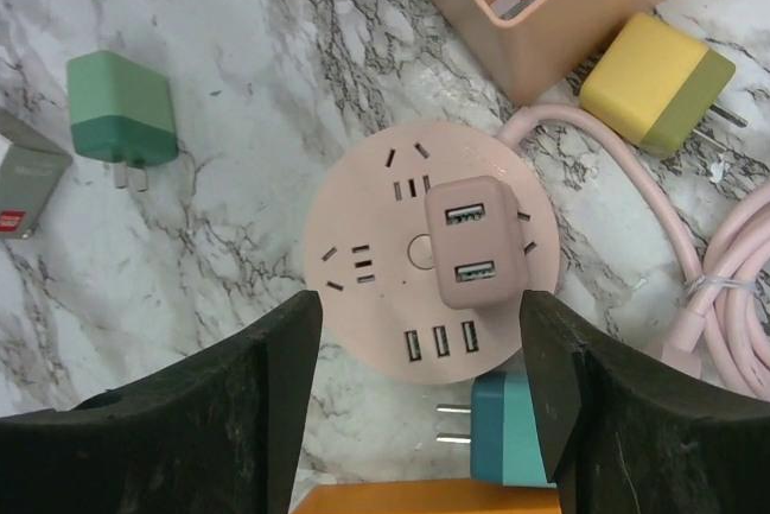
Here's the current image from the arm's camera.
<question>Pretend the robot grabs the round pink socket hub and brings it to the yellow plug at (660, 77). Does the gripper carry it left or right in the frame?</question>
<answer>Right</answer>
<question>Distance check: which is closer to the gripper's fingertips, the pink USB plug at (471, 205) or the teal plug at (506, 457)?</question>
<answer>The pink USB plug</answer>
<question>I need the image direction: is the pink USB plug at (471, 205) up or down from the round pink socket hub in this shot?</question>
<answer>Up</answer>
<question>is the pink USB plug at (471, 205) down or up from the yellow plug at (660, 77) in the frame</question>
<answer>Down</answer>
